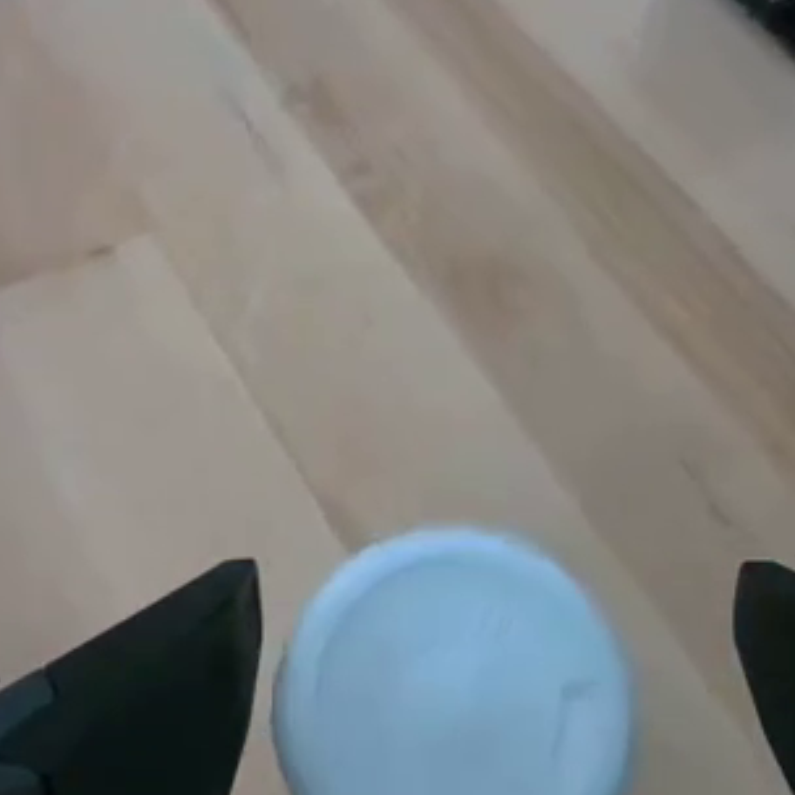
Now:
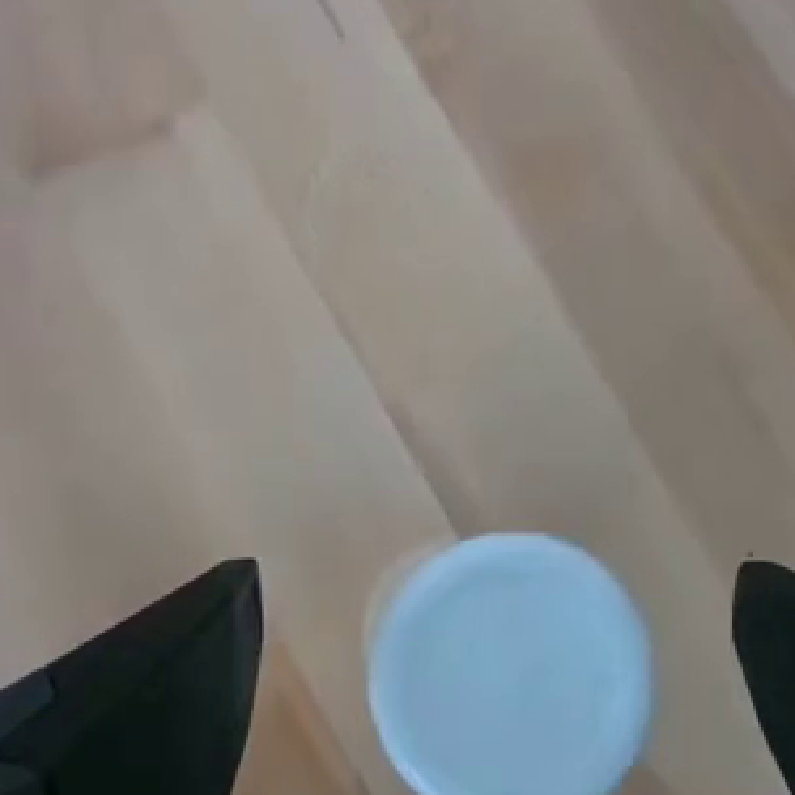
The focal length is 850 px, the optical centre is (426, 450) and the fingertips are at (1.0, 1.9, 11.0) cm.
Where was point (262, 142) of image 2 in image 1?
[201, 264]
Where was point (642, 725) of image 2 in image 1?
[619, 754]
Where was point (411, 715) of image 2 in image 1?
[339, 742]
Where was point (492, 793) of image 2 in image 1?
out of view
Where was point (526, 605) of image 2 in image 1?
[478, 607]
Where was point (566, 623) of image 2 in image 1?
[525, 627]
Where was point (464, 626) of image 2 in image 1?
[403, 633]
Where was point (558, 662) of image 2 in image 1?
[518, 673]
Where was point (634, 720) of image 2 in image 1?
[610, 742]
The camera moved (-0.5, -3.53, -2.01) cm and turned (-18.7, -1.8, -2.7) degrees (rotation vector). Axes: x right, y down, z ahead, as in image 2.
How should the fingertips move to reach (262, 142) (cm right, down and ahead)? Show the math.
Match in image 1: (201, 264)
Lens distortion: small
Corrected for the turn = (201, 264) rotated by (18.7, 1.8, 2.7) degrees = (217, -70)
Disparity in y = -70 - 142 = -212 px
Pixels from centre = -70 - 450 = -520 px
Depth = (focal length * move down - pixels from centre * move ahead) / disparity = (850 * (-3.53) - (-520) * (-2.01)) / (-212) = (-3000.5 - 1045.2) / (-212) = -4045.7 / (-212) = 19.1 cm
Right of the camera = (x - centre x) * depth / focal length = (262 - 426) * 19.1 / 850 = -3.7 cm
Down from the camera = (y - centre y) * depth / focal length = (142 - 450) * 19.1 / 850 = -6.9 cm
From the fingertips = (right, down, depth) - fingertips = (-3.7, -6.9, 19.1) - (1.0, 1.9, 11.0) = (-4.7, -8.8, 8.1) cm
Between the fingers? no
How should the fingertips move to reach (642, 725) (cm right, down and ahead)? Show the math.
Match in image 1: (619, 754)
Lens distortion: small
Corrected for the turn = (619, 754) rotated by (18.7, 1.8, 2.7) degrees = (628, 474)
Disparity in y = 474 - 725 = -251 px
Pixels from centre = 474 - 450 = 24 px
Depth = (focal length * move down - pixels from centre * move ahead) / disparity = (850 * (-3.53) - 24 * (-2.01)) / (-251) = (-3000.5 - (-48.24)) / (-251) = -2952.26 / (-251) = 11.8 cm
Right of the camera = (x - centre x) * depth / focal length = (642 - 426) * 11.8 / 850 = 3.0 cm
Down from the camera = (y - centre y) * depth / focal length = (725 - 450) * 11.8 / 850 = 3.8 cm
From the fingertips = (right, down, depth) - fingertips = (3.0, 3.8, 11.8) - (1.0, 1.9, 11.0) = (2.0, 1.9, 0.8) cm
Between the fingers? no
